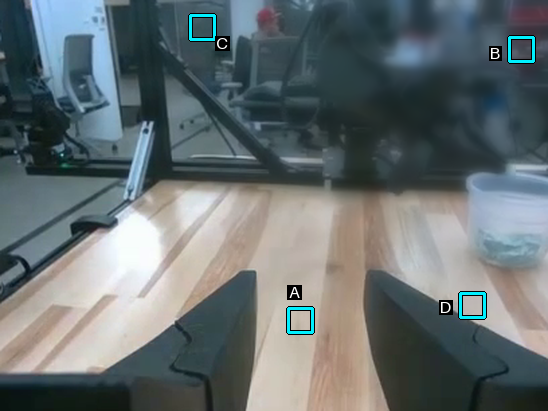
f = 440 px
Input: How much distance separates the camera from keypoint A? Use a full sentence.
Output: Keypoint A is at a depth of 0.404 meters.
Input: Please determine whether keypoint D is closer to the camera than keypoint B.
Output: yes
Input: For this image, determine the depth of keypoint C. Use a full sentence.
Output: Seen from the camera, keypoint C lies at a depth of 3.807 meters.
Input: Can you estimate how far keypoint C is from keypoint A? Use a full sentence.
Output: The real-world distance between keypoint A and keypoint C is approximately 3.840 meters.
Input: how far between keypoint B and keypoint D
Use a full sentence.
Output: The estimated distance from keypoint D to keypoint B is 3.990 meters.
